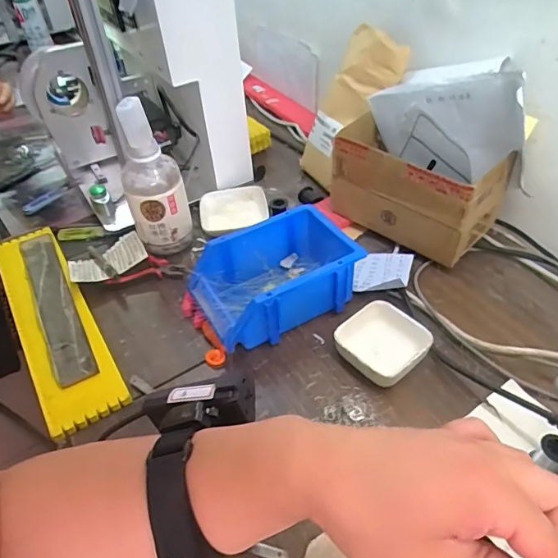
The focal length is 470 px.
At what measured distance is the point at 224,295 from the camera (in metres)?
0.594

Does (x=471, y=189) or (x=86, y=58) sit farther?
(x=86, y=58)

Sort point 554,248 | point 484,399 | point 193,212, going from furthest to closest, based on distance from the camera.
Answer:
point 193,212 > point 554,248 > point 484,399

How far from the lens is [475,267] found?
1.997 feet

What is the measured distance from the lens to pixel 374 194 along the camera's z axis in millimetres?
600

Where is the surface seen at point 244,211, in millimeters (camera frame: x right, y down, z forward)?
(-54, -108, 747)

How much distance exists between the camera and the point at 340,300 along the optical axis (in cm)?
55.4

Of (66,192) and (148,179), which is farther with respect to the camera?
(66,192)

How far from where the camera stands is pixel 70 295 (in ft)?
1.934

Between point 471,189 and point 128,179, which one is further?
point 128,179

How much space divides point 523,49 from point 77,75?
672 mm

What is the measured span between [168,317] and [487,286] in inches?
15.65

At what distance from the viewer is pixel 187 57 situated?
65.1 centimetres

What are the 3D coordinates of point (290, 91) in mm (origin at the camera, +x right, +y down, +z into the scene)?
(29, -492, 1228)

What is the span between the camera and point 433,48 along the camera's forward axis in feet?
2.017

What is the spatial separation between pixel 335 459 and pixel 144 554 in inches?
5.30

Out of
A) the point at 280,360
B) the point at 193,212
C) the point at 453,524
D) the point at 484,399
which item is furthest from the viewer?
the point at 193,212

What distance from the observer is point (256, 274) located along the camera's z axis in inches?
23.79

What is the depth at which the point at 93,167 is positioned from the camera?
812mm

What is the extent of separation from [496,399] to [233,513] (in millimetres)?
320

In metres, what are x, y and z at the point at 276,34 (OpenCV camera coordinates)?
(-0.006, -0.541, 1.038)

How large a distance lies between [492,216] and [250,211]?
1.155 ft

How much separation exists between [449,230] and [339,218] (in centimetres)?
18.1
